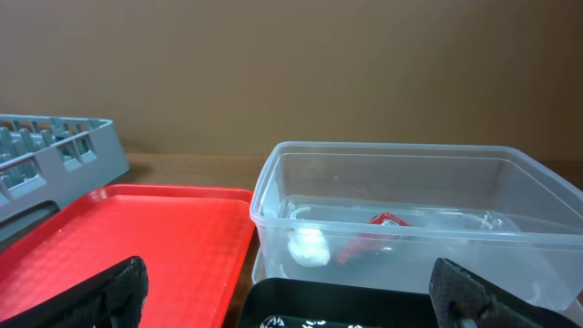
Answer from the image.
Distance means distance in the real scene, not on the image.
Query: How far is pixel <375, 130> located from pixel <467, 139>?
Result: 17.6 centimetres
Query: Please report the distance between the lens and pixel <375, 130>.
Result: 57.7 centimetres
Query: Estimate depth: pixel <467, 139>.
Result: 56.5 centimetres
Query: If I drew a straight line from pixel <504, 88> to pixel <185, 127>, how long would it be?
Result: 61.0 centimetres
Query: Identify whichever of pixel <320, 152> and pixel <504, 88> lies farther from the camera.
Result: Pixel <504, 88>
Query: between pixel <433, 187> and pixel <260, 161> which is further from camera
Result: Pixel <260, 161>
Query: what depth is pixel <185, 127> at
Result: 62.2 centimetres
Query: how far is it pixel <433, 187> to pixel <320, 152>
Result: 16.8 centimetres
